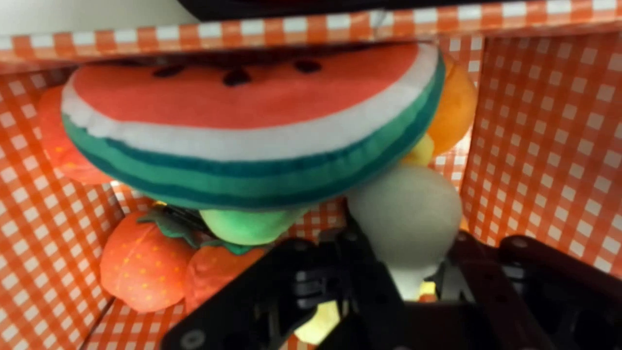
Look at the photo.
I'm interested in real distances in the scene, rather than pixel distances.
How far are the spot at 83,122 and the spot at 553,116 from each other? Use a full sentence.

The segment joining the spot at 83,122 and the spot at 553,116 has a length of 175 mm.

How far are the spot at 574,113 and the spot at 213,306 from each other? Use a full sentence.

The segment joining the spot at 574,113 and the spot at 213,306 has a length of 149 mm.

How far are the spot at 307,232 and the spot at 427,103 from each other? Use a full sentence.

The segment joining the spot at 307,232 and the spot at 427,103 has a length of 143 mm.

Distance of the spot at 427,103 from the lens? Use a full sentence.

The z-distance from the camera to the spot at 427,103 is 111 mm.

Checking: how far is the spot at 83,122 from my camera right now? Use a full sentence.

From where the picture was taken, the spot at 83,122 is about 106 mm away.

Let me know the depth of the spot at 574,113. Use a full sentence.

The range from the camera to the spot at 574,113 is 140 mm.

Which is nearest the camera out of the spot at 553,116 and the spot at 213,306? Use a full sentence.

Out of the spot at 553,116 and the spot at 213,306, closest to the camera is the spot at 213,306.

